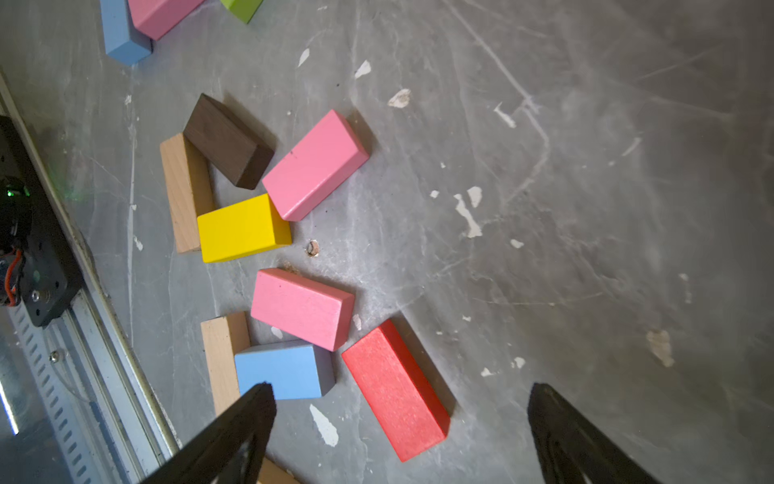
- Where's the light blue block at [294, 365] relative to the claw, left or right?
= left
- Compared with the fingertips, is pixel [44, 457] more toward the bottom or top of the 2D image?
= bottom
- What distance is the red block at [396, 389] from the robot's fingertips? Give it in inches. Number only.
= 2.1
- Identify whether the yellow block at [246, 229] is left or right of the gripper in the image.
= left
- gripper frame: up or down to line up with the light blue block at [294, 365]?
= down
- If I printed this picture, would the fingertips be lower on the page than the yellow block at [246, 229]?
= yes
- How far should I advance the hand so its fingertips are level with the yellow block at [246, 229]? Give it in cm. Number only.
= 9.5
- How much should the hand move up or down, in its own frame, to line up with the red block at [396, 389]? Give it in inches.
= down by 1.6
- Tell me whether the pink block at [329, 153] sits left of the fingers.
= yes
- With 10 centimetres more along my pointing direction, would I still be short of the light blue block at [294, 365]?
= no
